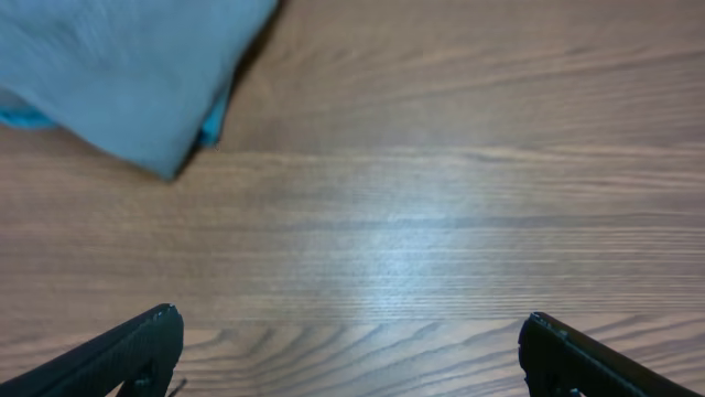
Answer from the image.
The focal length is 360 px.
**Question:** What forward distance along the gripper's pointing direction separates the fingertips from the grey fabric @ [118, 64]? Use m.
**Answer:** It's 0.242 metres.

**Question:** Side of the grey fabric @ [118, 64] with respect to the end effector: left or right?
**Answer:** Left.

